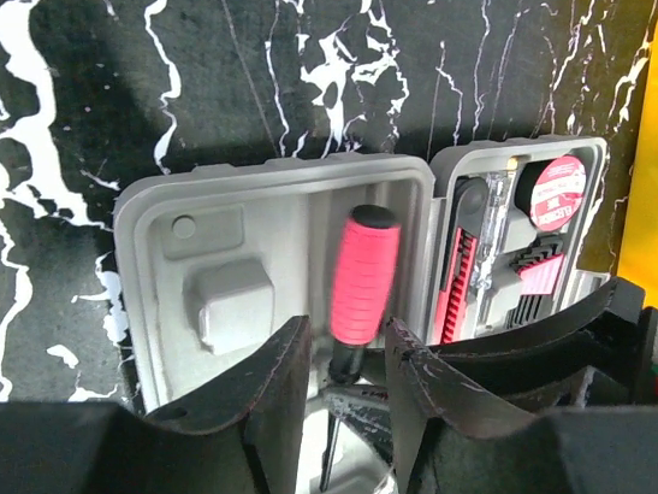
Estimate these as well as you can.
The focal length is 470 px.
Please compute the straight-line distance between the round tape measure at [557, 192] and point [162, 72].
Somewhere around 7.9 inches.
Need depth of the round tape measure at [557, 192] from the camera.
Its depth is about 9.7 inches.
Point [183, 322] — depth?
Close to 6.9 inches.
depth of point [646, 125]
The camera is 11.8 inches from point [646, 125].
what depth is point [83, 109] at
5.6 inches or so.
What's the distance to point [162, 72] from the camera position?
5.9 inches.
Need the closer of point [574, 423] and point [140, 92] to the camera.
Point [574, 423] is in front.
